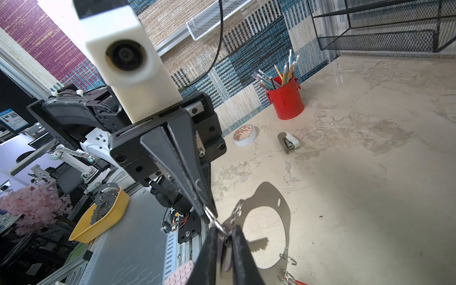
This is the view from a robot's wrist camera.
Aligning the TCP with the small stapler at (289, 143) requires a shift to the right.
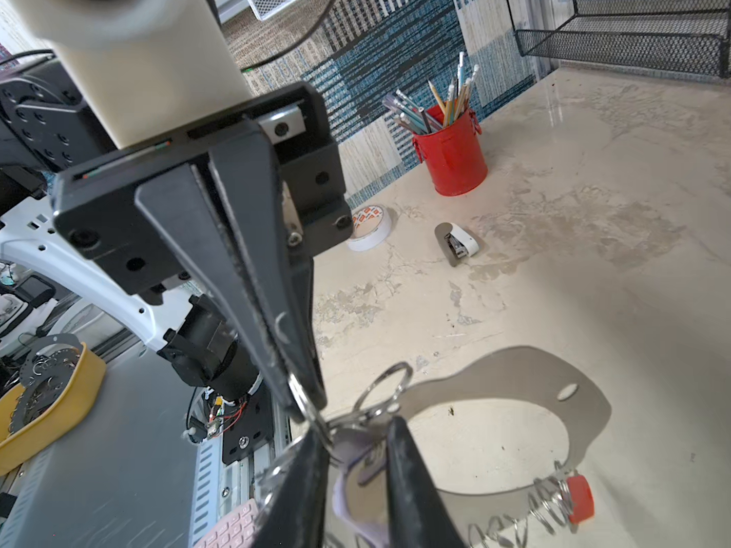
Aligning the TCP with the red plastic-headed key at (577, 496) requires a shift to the right.
